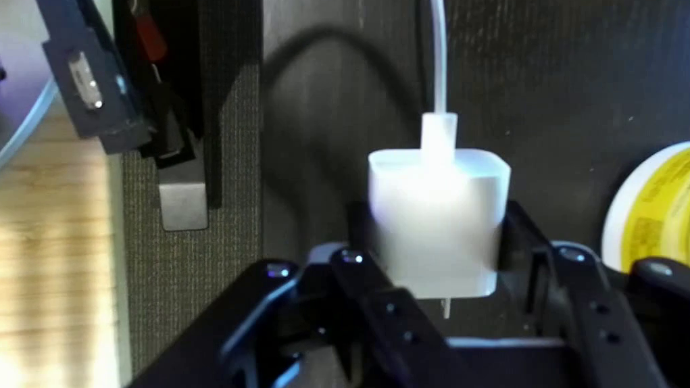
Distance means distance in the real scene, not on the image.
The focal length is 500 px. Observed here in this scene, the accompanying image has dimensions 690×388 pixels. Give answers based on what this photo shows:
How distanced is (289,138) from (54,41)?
10.6 centimetres

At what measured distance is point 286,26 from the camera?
23.3 cm

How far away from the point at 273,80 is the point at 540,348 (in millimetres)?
177

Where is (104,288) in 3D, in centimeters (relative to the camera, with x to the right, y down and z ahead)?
(-9.8, 3.9, 20.4)

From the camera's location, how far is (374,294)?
4.07 inches

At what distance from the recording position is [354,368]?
10.7 cm

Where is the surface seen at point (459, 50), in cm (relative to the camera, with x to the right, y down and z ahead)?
(5.7, -7.2, 24.7)

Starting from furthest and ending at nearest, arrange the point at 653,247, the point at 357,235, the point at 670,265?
the point at 653,247, the point at 357,235, the point at 670,265

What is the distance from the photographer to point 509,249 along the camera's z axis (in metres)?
0.15

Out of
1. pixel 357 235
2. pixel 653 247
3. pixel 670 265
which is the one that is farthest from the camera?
pixel 653 247

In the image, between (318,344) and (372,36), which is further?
(372,36)

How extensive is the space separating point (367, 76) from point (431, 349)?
0.581 feet

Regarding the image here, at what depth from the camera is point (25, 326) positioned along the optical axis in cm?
20.0

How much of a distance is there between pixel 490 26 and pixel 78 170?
7.90 inches

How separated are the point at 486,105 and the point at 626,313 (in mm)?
170

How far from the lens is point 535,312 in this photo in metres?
0.14

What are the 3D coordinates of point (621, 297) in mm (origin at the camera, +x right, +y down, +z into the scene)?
(56, 21, 102)

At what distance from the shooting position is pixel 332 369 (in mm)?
249

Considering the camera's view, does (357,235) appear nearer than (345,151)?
Yes

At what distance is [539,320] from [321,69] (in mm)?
153

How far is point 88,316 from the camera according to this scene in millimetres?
204

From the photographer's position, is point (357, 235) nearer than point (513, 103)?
Yes

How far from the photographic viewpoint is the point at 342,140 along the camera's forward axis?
24.2cm
